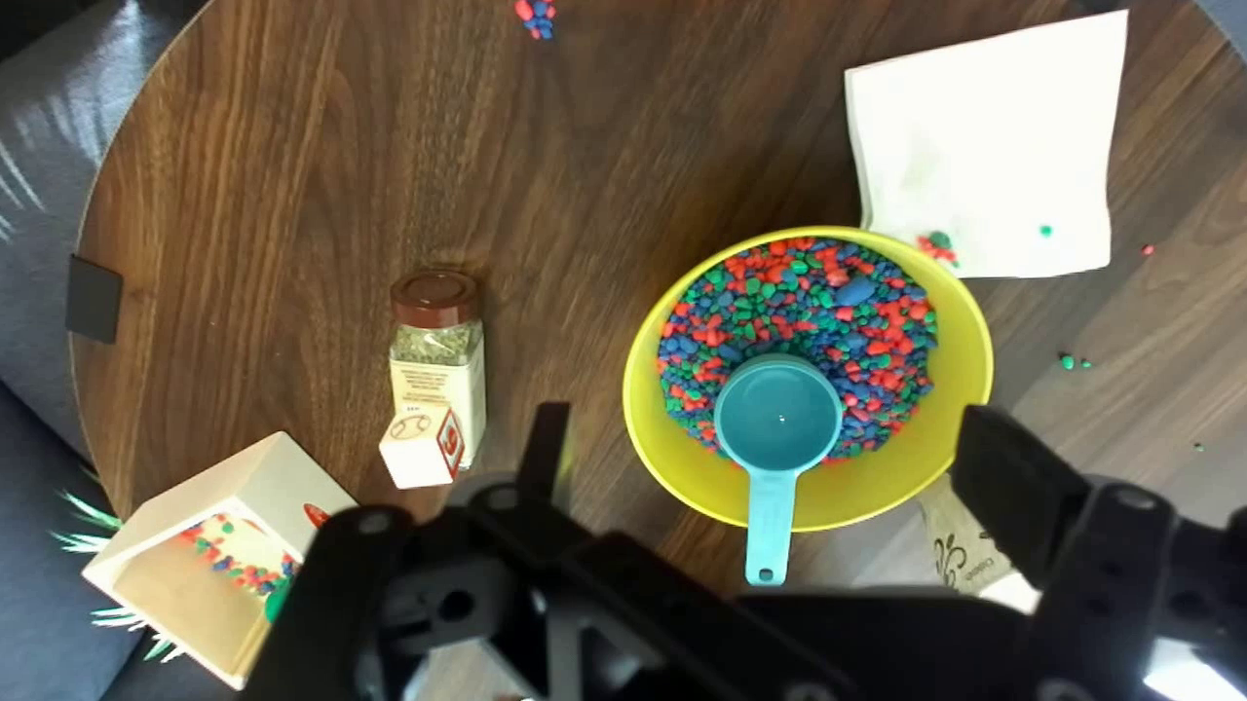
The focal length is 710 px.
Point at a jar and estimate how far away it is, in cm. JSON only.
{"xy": [438, 375], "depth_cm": 37.6}
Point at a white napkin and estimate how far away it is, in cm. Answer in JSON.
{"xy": [990, 146], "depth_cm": 33.8}
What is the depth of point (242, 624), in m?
0.514
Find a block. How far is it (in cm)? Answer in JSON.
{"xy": [422, 448], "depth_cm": 36.3}
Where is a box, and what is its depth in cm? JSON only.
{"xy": [283, 477], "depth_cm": 43.8}
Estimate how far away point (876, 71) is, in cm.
32.8
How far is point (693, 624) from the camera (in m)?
0.081
